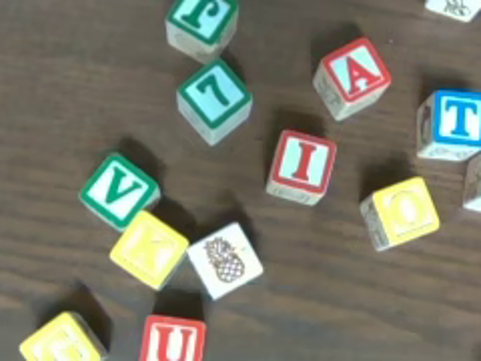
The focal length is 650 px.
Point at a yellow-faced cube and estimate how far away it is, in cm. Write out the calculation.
Position in the image: (151, 247)
Opposite edges: (125, 233), (175, 267)
Apparent size = sqrt((175 - 125)^2 + (267 - 233)^2) = 60 px
Real size ≈ 3.0 cm
Distance from the camera = focal length * real size / apparent size = 650 * 3.0 / 60 = 32.5 cm
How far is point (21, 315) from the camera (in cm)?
35.3
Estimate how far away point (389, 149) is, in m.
0.38
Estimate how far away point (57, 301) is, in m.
0.35
